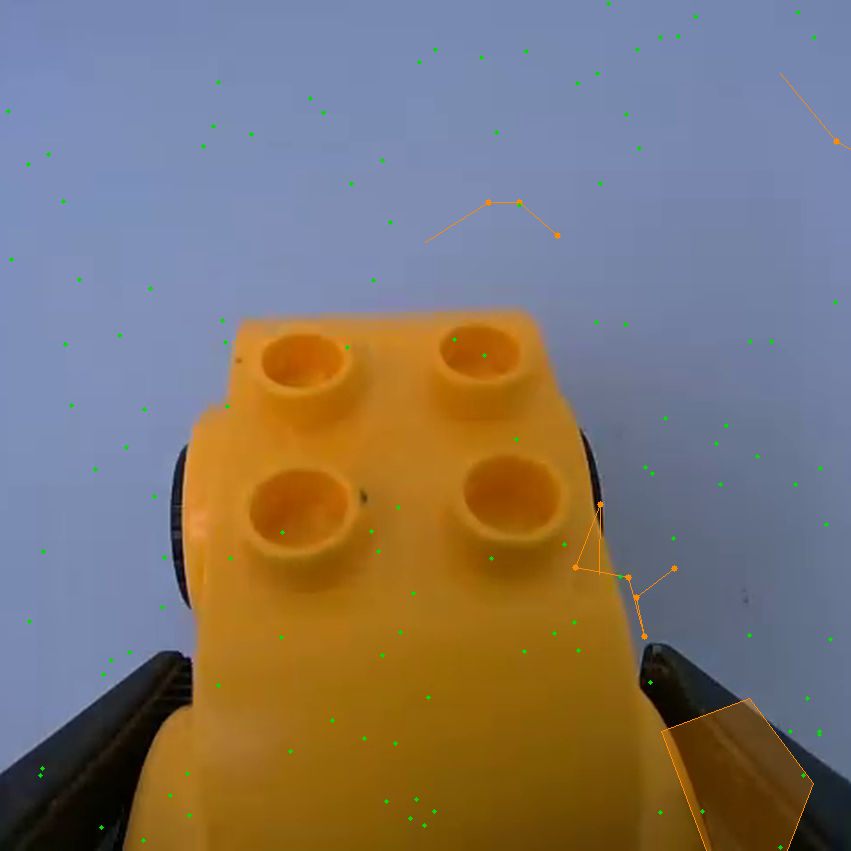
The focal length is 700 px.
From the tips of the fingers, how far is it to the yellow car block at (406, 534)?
approximately 0.041m
